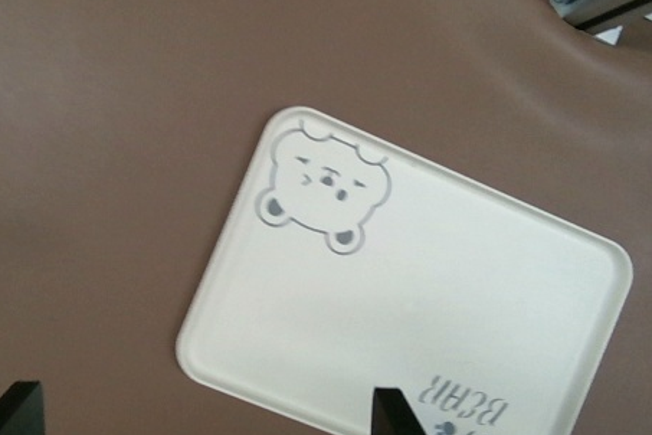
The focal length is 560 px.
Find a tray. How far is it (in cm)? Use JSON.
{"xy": [369, 268], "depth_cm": 52.2}
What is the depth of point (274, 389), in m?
0.515
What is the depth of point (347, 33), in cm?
51.8
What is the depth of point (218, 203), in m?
0.512
